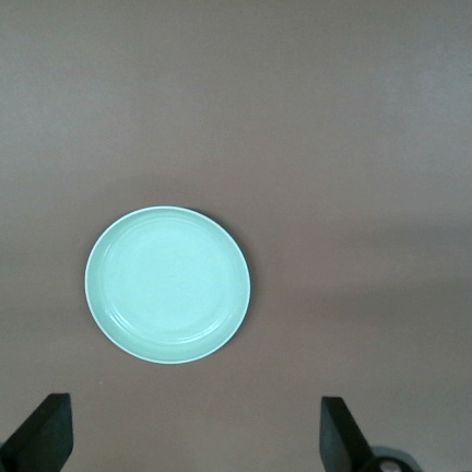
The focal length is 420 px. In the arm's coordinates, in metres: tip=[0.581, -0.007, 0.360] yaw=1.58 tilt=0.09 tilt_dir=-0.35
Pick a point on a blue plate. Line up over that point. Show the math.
Blue plate: pixel (167, 274)
Going straight down, the gripper lands at: (224, 243)
Gap right in the picture ≈ -0.071 m
Gap up in the picture ≈ -0.041 m
Picture right, in the arm's axes = (cos(yaw), sin(yaw)) = (cos(1.58), sin(1.58)) = (-0.009, 1.000)
Picture up, in the arm's axes = (-sin(yaw), cos(yaw)) = (-1.000, -0.009)
Move = gap right × picture right + gap up × picture up = -0.071 × (-0.009, 1.000) + (-0.041) × (-1.000, -0.009) = (0.042, -0.071) m
Target = tip + move = (0.581, -0.007) + (0.042, -0.071) = (0.623, -0.078) m
Distance to move = √(0.042² + (-0.071)²) = 0.082 m
Already lined up (within 0.02 m)? 0.082 ≥ 0.02, so no
